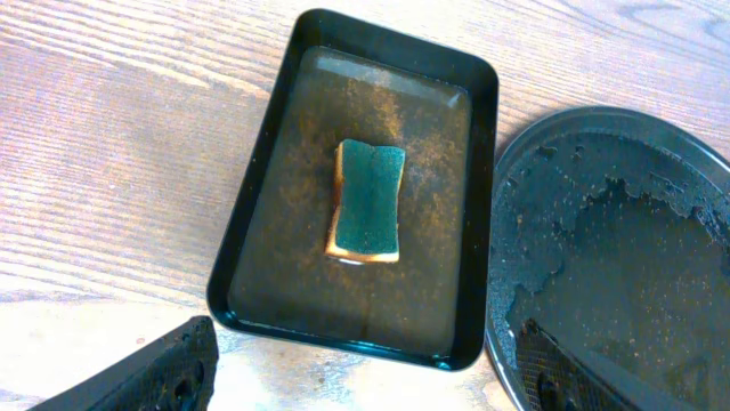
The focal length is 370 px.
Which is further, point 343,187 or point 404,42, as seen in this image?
point 404,42

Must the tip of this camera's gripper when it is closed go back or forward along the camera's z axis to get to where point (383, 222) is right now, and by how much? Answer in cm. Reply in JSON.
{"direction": "forward", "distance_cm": 17.9}

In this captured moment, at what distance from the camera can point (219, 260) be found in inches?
9.31

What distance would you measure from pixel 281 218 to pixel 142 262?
0.333 ft

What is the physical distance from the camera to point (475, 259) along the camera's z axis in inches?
11.27

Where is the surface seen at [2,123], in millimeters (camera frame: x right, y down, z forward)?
(-272, -61, 273)

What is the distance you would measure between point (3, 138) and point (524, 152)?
0.426 m

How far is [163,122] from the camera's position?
0.298 metres

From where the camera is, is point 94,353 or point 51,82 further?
point 51,82

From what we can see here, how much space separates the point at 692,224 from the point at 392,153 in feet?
1.070

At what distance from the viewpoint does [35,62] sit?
0.294 meters

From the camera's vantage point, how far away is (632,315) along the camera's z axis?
0.325 m

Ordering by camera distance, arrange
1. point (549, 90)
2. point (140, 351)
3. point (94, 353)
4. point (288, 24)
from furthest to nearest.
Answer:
point (549, 90) > point (288, 24) > point (94, 353) > point (140, 351)

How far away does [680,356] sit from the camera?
0.321 metres

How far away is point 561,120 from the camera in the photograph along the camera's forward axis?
0.366m

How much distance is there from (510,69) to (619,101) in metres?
0.136

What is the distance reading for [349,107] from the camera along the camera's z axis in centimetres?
33.6

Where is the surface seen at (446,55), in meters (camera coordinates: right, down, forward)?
(0.071, -0.136, 0.334)

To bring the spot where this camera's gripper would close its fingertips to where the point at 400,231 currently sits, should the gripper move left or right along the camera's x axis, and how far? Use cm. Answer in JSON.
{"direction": "right", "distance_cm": 2.8}

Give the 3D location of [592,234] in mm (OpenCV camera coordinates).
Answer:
(210, 26, 344)

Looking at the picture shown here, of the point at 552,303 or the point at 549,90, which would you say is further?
the point at 549,90

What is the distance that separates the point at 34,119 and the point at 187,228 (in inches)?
5.72

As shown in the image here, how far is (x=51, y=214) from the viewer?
0.260m

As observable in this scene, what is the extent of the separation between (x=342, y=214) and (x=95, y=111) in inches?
8.44

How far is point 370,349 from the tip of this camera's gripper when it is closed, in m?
0.187

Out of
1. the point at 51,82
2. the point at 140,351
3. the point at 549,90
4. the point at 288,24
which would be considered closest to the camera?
the point at 140,351

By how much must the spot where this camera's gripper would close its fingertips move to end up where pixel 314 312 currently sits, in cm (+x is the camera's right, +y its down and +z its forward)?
(-3.8, 4.4, 17.6)
